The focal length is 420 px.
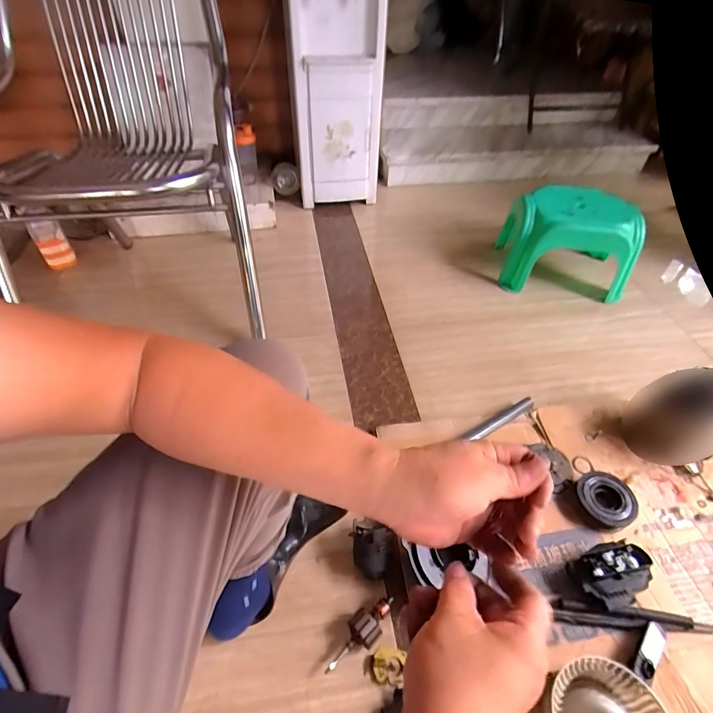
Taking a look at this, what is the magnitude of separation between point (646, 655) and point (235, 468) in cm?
68.5

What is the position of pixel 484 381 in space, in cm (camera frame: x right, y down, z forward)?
(32.3, 6.2, 105.6)

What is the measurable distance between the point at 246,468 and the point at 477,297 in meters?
1.096

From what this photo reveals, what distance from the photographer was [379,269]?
1.380 metres

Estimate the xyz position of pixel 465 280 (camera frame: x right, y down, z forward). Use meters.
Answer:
(0.354, -0.248, 1.364)

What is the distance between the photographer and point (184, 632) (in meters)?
0.337

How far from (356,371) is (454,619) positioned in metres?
0.814

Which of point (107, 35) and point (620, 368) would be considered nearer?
point (107, 35)

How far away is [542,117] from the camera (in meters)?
2.285

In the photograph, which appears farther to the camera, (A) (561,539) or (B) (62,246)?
(B) (62,246)

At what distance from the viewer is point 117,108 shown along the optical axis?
90.2 centimetres

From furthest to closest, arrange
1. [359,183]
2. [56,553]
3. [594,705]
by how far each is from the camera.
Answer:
[359,183]
[594,705]
[56,553]

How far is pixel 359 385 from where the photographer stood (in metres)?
1.032

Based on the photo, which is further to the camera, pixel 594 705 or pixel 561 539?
pixel 561 539

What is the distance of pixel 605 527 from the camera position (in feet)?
2.520

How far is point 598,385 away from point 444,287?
20.58 inches

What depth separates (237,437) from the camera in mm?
315

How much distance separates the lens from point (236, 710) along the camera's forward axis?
0.592 meters

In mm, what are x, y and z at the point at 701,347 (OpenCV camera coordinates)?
(979, -26, 1191)

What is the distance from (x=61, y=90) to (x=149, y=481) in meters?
1.254

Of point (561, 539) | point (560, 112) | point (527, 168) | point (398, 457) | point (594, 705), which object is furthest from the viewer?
point (560, 112)

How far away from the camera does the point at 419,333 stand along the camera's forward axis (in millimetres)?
1178

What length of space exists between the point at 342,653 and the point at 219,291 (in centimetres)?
98.9
